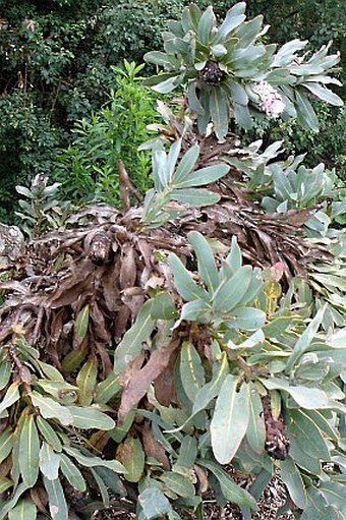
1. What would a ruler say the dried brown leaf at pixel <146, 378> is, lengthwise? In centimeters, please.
16 cm.
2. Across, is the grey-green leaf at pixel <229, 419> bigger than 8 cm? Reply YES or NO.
NO.
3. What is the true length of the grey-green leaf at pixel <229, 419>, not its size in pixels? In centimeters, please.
14 cm.
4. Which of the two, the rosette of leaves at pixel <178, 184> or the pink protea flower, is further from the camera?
The pink protea flower.
